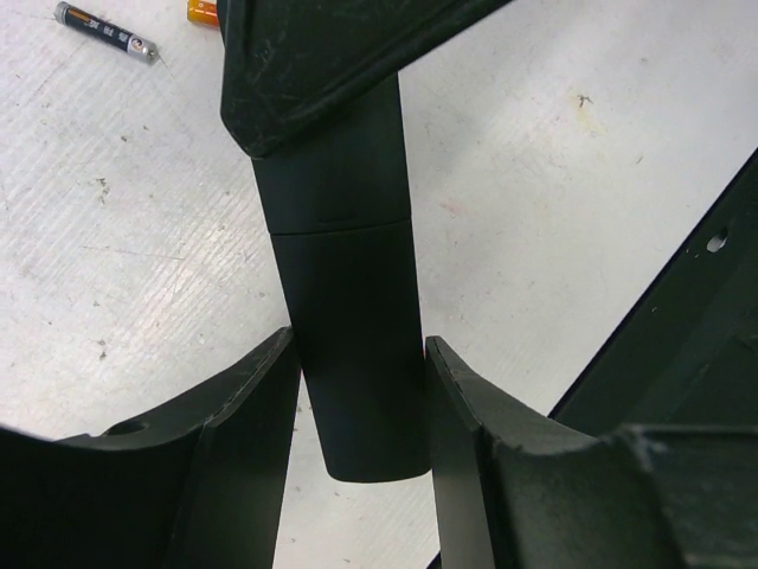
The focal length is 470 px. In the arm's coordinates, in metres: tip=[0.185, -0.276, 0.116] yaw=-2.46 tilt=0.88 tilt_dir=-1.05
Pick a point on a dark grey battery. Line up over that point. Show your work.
Dark grey battery: at (143, 46)
Spot straight below the gripper: (361, 343)
Offset right in the image: about -0.092 m
Offset up in the image: about 0.128 m
Image right, in the arm's axes = (cos(yaw), sin(yaw)) = (cos(-2.46), sin(-2.46)) = (-0.777, -0.630)
Image up, in the arm's axes = (-sin(yaw), cos(yaw)) = (0.630, -0.777)
Move = offset right * image right + offset up * image up = -0.092 * (-0.777, -0.630) + 0.128 * (0.630, -0.777) = (0.152, -0.041) m
Target = tip + move = (0.185, -0.276) + (0.152, -0.041) = (0.337, -0.317) m
Distance to move = sqrt(0.152^2 + (-0.041)^2) = 0.157 m
Lined up to begin with (within 0.02 m)? 0.157 >= 0.02, so no
